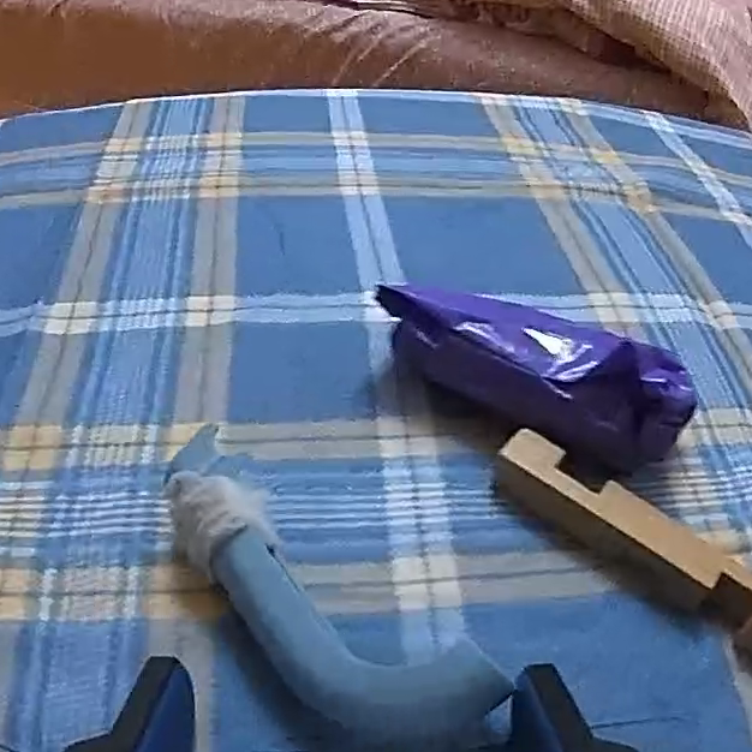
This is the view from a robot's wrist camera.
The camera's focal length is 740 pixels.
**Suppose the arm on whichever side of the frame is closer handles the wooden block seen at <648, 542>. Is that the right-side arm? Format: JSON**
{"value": "yes"}

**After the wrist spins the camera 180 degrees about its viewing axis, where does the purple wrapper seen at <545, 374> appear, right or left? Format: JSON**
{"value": "left"}

